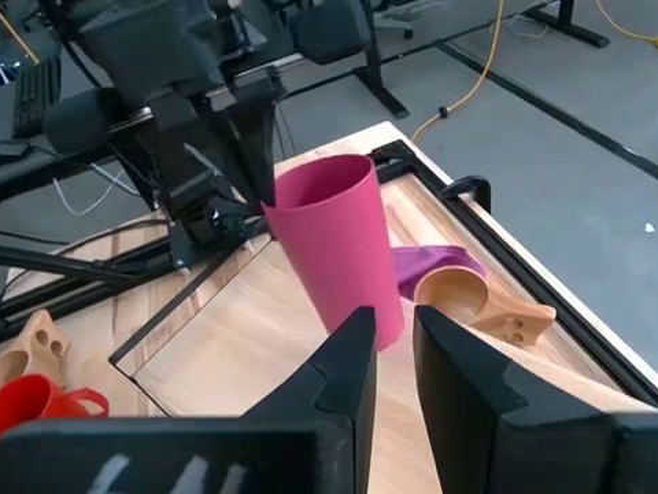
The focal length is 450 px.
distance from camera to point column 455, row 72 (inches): 110.5
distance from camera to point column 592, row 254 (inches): 63.5
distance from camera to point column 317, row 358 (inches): 2.9
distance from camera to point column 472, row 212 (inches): 26.3
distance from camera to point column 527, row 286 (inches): 21.8
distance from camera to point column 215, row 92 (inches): 10.9
